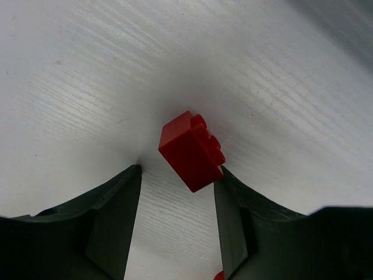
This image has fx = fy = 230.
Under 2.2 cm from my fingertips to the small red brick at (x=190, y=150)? No.
